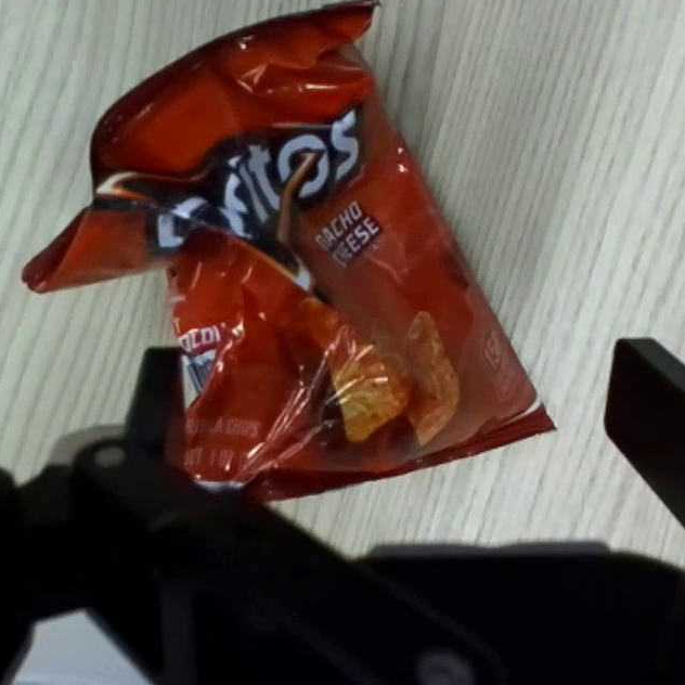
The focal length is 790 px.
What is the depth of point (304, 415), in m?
0.20
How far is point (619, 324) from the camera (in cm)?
24.7
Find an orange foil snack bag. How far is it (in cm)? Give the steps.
Pixel: (358, 377)
Edges: (169, 65), (343, 485)
Apparent size = sqrt((343 - 169)^2 + (485 - 65)^2) = 455 px
Real size: about 11.6 cm
Depth = focal length * real size / apparent size = 790 * 11.6 / 455 = 20.1 cm
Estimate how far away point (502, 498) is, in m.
0.26
